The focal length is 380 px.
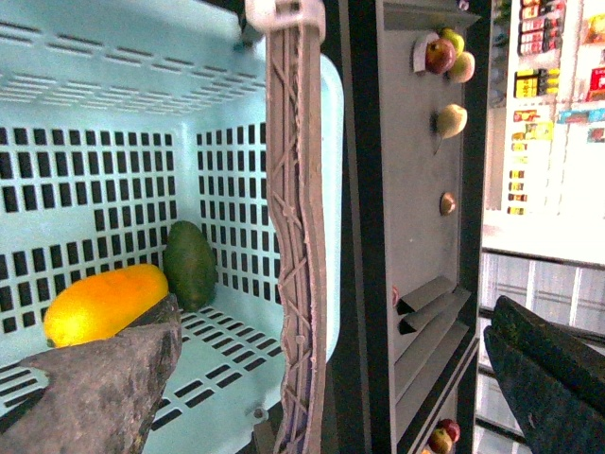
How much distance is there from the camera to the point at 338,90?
1.101 feet

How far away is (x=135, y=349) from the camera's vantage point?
0.079 metres

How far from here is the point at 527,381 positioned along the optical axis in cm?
8.8

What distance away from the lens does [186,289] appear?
0.398 meters

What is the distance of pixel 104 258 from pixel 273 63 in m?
0.326

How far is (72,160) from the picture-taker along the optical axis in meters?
0.342

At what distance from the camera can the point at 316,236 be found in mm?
129

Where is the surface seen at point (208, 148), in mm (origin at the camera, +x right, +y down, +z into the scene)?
(-102, -91, 414)

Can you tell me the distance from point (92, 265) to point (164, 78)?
20.0 cm

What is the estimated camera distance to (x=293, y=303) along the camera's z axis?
13.4 cm

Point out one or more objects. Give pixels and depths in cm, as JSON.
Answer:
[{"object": "handle", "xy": [295, 237], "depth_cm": 12.9}, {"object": "mango", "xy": [105, 303], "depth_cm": 32.9}]

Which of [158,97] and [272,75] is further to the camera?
[158,97]

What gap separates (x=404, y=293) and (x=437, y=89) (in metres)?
0.576

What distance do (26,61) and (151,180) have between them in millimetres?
196

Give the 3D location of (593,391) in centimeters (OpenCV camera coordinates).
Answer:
(5.6, 3.1, 7.2)

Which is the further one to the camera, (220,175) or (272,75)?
(220,175)

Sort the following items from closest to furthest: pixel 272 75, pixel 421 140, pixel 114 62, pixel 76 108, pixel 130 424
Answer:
pixel 130 424 < pixel 272 75 < pixel 114 62 < pixel 76 108 < pixel 421 140

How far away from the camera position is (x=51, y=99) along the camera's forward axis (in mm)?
294
